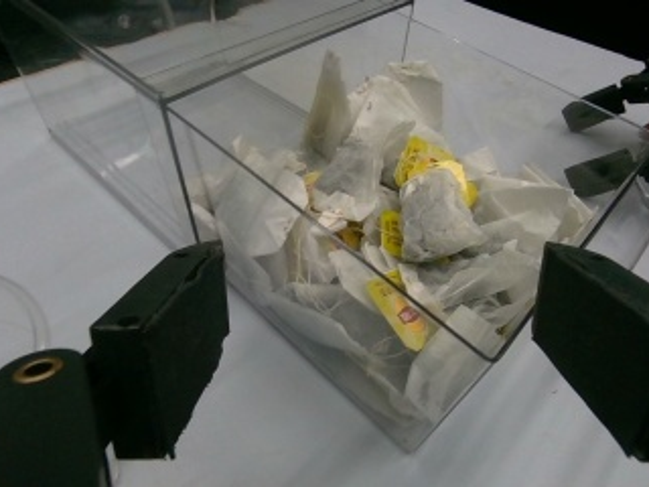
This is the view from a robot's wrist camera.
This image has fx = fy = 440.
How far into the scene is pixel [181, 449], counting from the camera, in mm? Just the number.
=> 184
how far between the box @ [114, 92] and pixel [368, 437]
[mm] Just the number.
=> 182
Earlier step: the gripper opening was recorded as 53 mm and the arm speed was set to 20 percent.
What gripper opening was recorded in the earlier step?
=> 53 mm
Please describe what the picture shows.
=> A robotic gripper is positioned in front of a clear container filled with tea bags, some with yellow tags, on a white surface.
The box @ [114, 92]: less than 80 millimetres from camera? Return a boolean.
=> False
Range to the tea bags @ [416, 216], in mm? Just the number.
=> 184
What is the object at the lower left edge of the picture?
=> A black gripper finger
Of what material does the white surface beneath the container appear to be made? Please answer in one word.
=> Fabric
